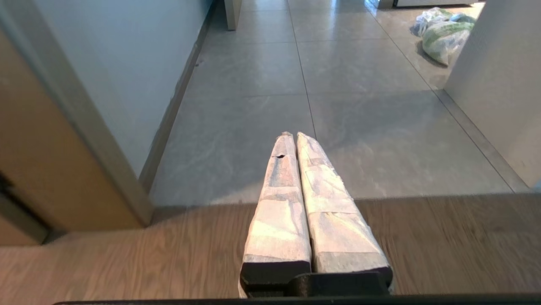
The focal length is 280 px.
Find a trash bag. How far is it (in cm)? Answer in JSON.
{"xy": [446, 35], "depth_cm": 149.5}
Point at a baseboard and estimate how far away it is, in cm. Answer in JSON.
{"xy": [151, 165], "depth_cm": 96.7}
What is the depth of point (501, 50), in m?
0.99
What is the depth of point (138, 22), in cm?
92.2
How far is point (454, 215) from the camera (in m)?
0.84
